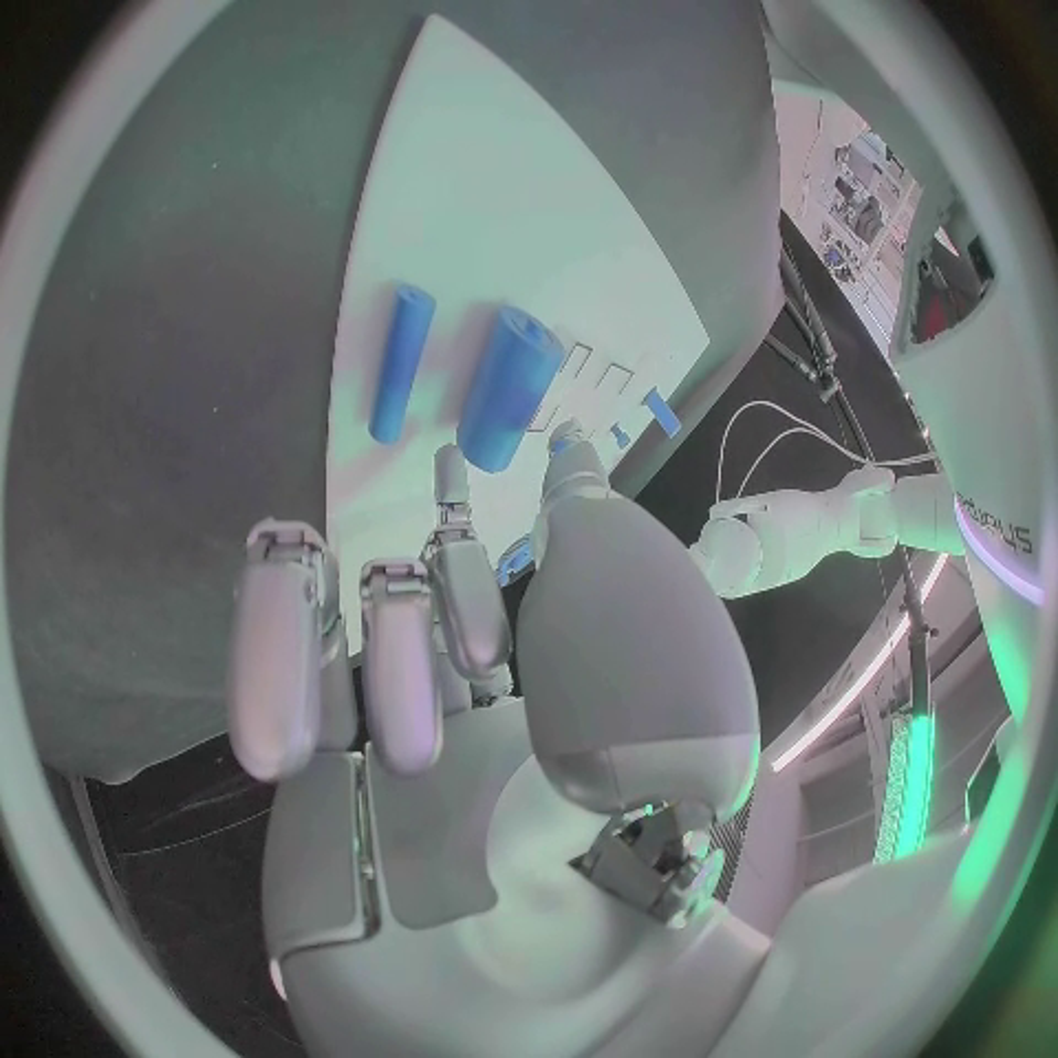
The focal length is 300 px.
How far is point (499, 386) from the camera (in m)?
0.119
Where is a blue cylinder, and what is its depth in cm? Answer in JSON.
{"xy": [523, 358], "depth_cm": 11.0}
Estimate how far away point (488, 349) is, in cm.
11.9
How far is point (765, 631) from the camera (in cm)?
74.5
